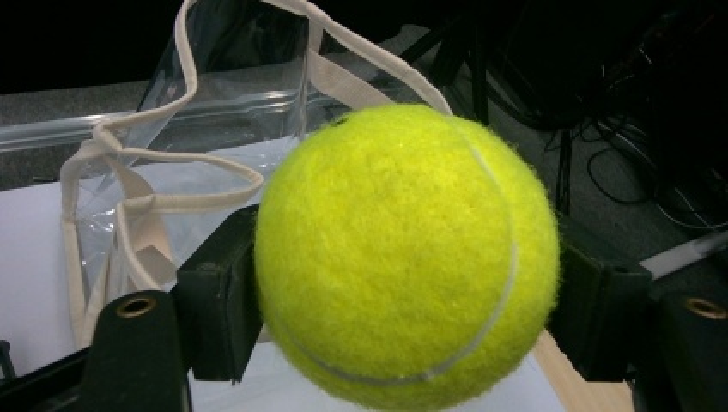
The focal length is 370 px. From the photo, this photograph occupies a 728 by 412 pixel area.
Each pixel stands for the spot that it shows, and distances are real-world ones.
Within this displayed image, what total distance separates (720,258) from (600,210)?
462mm

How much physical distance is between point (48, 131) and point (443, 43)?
1346 mm

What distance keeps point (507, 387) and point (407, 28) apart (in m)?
1.551

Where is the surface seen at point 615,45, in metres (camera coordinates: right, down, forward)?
(0.824, -0.523, 1.209)

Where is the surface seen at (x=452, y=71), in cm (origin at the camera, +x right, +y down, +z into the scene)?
(35.3, -53.2, 147.4)

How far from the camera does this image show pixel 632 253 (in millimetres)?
1291

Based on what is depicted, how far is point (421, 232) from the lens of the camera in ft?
0.205

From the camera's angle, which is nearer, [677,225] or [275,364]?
[275,364]

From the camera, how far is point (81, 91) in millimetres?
1202

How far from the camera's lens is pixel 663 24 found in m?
1.372

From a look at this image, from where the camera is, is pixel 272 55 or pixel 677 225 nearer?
pixel 272 55

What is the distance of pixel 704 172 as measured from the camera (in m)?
1.546

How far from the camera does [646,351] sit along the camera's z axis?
6.7 cm

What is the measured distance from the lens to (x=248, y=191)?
0.230 meters

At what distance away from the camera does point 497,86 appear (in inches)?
63.34

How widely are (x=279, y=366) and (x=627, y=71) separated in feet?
5.914

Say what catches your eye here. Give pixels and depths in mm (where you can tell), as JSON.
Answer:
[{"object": "ball", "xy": [404, 258], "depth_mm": 63}, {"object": "bag", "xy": [213, 121]}]

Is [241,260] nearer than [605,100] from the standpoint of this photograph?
Yes
